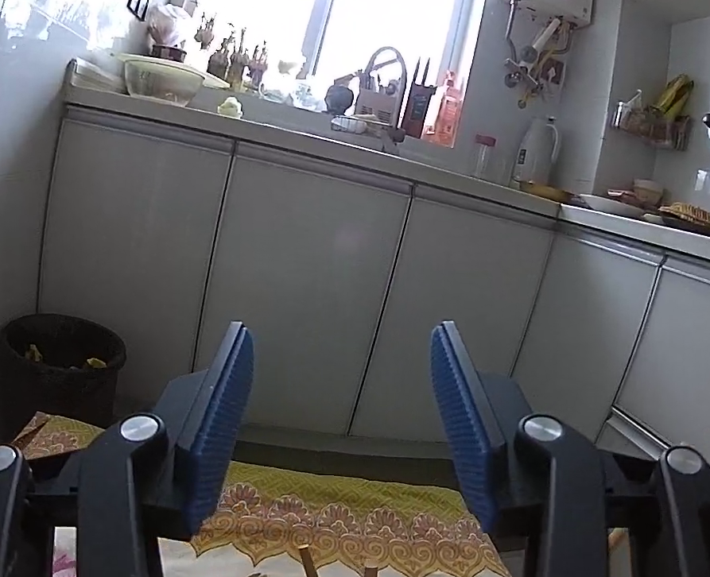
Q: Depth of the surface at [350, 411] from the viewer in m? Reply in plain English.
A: Along the camera's viewing axis, the surface at [350, 411] is 1.20 m out.
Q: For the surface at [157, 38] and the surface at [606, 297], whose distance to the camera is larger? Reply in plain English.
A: Of the pair the surface at [157, 38] and the surface at [606, 297], the one farther out is the surface at [157, 38].
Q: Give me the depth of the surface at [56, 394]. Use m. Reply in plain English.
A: In camera coordinates, the surface at [56, 394] has a depth of 0.73 m.
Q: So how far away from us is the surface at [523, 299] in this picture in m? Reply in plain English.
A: In this image, the depth of the surface at [523, 299] is roughly 1.21 m.
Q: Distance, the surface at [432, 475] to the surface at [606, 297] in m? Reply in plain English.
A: Between the surface at [432, 475] and the surface at [606, 297], the distance is 0.65 m.
